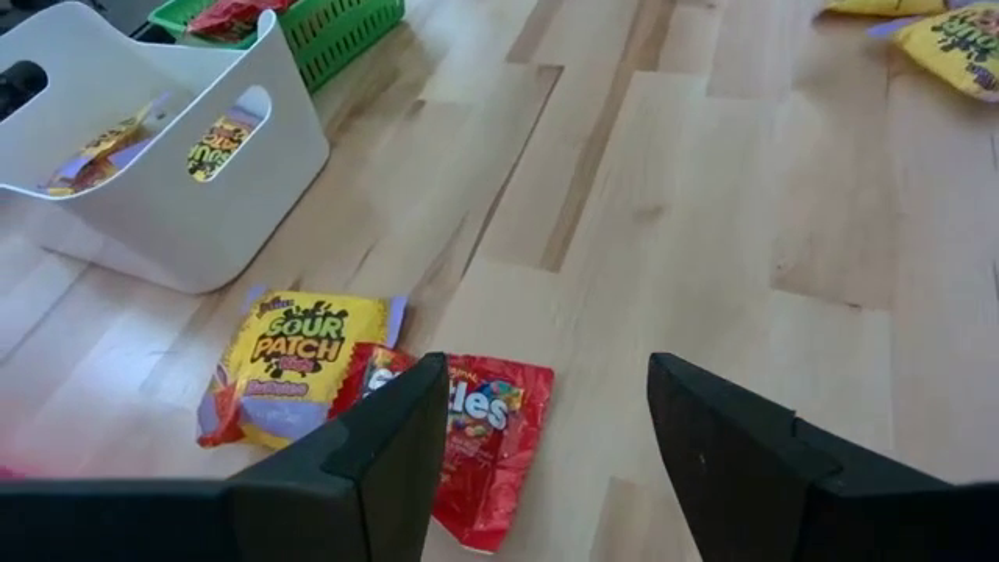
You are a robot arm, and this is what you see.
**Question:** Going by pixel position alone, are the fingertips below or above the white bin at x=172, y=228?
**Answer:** below

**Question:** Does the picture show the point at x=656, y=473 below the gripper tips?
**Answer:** yes

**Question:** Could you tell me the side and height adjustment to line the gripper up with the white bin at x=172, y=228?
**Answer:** 159mm left, 3mm up

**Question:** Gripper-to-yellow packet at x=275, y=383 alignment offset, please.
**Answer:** 103mm left, 51mm down

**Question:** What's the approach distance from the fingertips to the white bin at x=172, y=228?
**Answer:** approximately 123mm

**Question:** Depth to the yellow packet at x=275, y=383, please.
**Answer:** approximately 204mm

